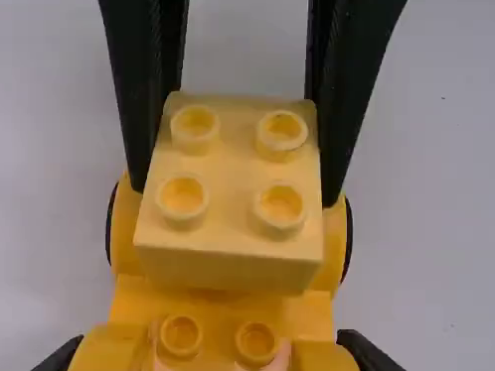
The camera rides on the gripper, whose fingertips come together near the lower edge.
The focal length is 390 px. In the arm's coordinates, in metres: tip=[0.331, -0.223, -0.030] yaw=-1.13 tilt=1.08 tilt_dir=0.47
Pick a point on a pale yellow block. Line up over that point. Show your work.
Pale yellow block: at (228, 241)
Where the gripper would land: (213, 354)
Error right in the image ~ 0.005 m
Error up in the image ~ 0.010 m
Image right, in the arm's axes = (cos(yaw), sin(yaw)) = (cos(-1.13), sin(-1.13)) = (0.427, -0.904)
Image up, in the arm's axes = (-sin(yaw), cos(yaw)) = (0.904, 0.427)
Move = error right * image right + error up * image up = 0.005 * (0.427, -0.904) + 0.010 * (0.904, 0.427) = (0.011, 0.000) m
New position = tip + move = (0.331, -0.223) + (0.011, 0.000) = (0.342, -0.223) m
Distance to move = sqrt(0.011**2 + 0.000**2) = 0.011 m
Already lined up (within 0.02 m)? 0.011 < 0.02, so yes
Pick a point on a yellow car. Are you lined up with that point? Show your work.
Yellow car: at (221, 308)
Where the gripper would land: (213, 354)
Error right in the image ~ 0.003 m
Error up in the image ~ 0.008 m
Image right, in the arm's axes = (cos(yaw), sin(yaw)) = (cos(-1.13), sin(-1.13)) = (0.427, -0.904)
Image up, in the arm's axes = (-sin(yaw), cos(yaw)) = (0.904, 0.427)
Move = error right * image right + error up * image up = 0.003 * (0.427, -0.904) + 0.008 * (0.904, 0.427) = (0.009, 0.001) m
New position = tip + move = (0.331, -0.223) + (0.009, 0.001) = (0.340, -0.222) m
Distance to move = sqrt(0.009**2 + 0.001**2) = 0.009 m
Lined up (within 0.02 m)? 0.009 < 0.02, so yes
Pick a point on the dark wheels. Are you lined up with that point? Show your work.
Dark wheels: at (349, 242)
Where the gripper would land: (213, 354)
Error right in the image ~ 0.036 m
Error up in the image ~ 0.025 m
Image right, in the arm's axes = (cos(yaw), sin(yaw)) = (cos(-1.13), sin(-1.13)) = (0.427, -0.904)
Image up, in the arm's axes = (-sin(yaw), cos(yaw)) = (0.904, 0.427)
Move = error right * image right + error up * image up = 0.036 * (0.427, -0.904) + 0.025 * (0.904, 0.427) = (0.038, -0.022) m
New position = tip + move = (0.331, -0.223) + (0.038, -0.022) = (0.369, -0.245) m
Distance to move = sqrt(0.038**2 + (-0.022)**2) = 0.044 m
Lined up (within 0.02 m)? 0.044 >= 0.02, so no
